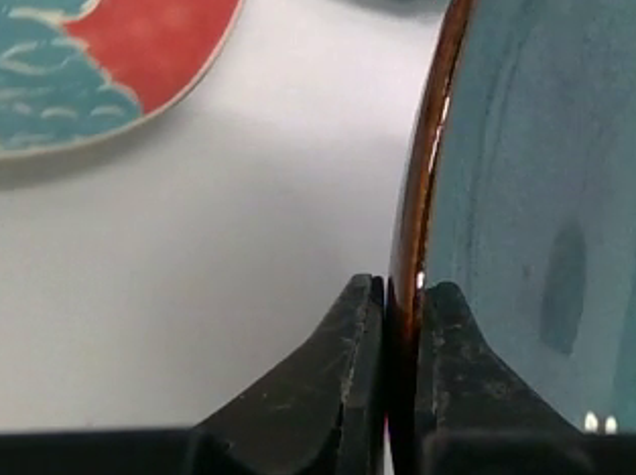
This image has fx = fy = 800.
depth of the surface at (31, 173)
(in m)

It's about 0.281 m away.

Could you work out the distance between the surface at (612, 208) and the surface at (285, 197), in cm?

Around 14.5 cm, point to point.

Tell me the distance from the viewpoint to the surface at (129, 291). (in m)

Close to 0.288 m.

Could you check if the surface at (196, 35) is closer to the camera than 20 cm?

No.

